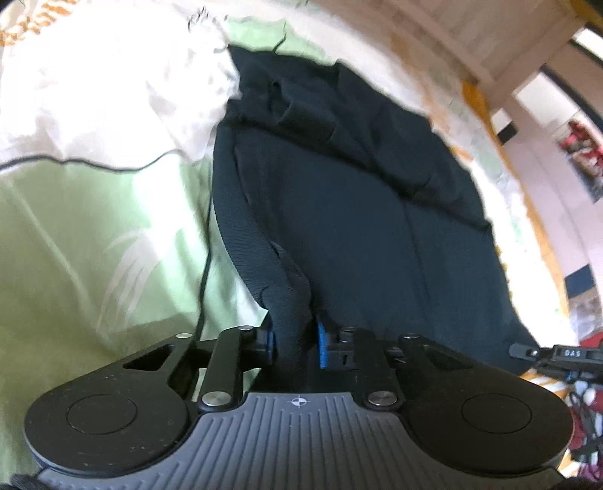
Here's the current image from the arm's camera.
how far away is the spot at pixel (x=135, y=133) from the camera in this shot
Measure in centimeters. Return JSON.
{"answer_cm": 17.0}
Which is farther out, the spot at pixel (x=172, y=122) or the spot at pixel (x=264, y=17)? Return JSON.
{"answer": "spot at pixel (x=264, y=17)"}
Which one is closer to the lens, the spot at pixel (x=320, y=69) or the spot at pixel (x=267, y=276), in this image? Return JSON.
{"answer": "spot at pixel (x=267, y=276)"}
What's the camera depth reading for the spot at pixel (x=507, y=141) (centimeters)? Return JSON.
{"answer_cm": 91.6}
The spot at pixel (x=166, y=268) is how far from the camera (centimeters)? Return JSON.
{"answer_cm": 14.5}
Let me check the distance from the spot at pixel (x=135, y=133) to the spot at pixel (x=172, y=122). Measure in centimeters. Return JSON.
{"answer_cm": 3.5}
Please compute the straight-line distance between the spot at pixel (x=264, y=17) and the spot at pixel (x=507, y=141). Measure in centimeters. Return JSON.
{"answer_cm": 111.3}
